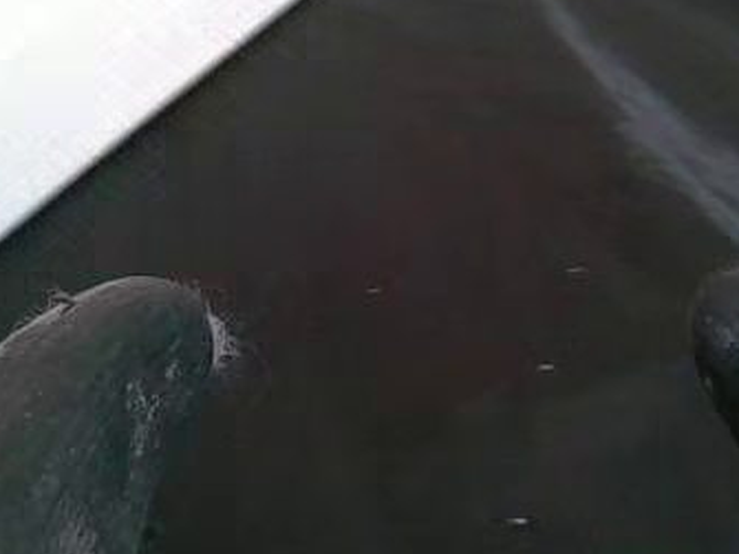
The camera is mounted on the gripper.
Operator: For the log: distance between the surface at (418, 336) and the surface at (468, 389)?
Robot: roughly 15 mm
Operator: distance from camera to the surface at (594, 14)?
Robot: roughly 259 mm
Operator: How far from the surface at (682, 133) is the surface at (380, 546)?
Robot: roughly 133 mm
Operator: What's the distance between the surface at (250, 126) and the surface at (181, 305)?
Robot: roughly 126 mm
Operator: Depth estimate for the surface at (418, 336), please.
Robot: roughly 160 mm
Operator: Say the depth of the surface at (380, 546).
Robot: roughly 128 mm
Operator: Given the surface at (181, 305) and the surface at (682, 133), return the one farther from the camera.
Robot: the surface at (682, 133)
